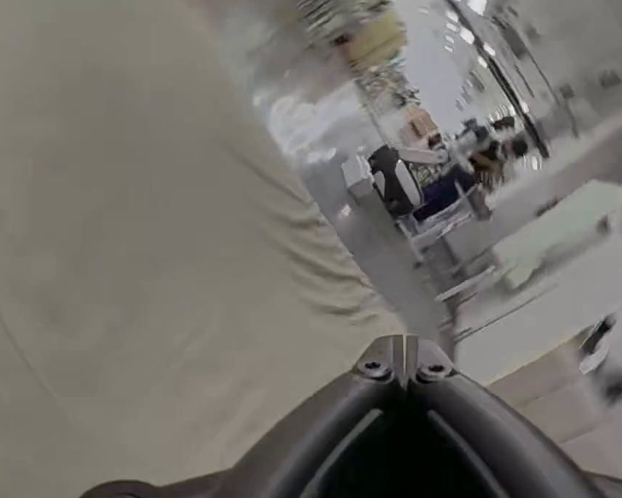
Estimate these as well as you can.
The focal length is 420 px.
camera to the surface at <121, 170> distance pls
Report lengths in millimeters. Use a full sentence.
From the viewpoint of this photo, the surface at <121, 170> is 441 mm away.
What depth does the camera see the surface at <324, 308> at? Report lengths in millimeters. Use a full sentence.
As far as I can tell, the surface at <324, 308> is 795 mm from the camera.
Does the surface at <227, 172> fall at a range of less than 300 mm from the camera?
no
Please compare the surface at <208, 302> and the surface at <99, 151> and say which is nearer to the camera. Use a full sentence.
In this photo, of the surface at <208, 302> and the surface at <99, 151>, the one closer to the camera is the surface at <99, 151>.
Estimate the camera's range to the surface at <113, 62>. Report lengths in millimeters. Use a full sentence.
The z-distance from the camera to the surface at <113, 62> is 482 mm.
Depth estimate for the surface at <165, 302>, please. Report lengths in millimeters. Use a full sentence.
Seen from the camera, the surface at <165, 302> lies at a depth of 432 mm.
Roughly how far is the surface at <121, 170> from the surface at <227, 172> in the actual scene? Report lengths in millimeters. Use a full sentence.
The distance separating the surface at <121, 170> and the surface at <227, 172> is roughly 250 mm.
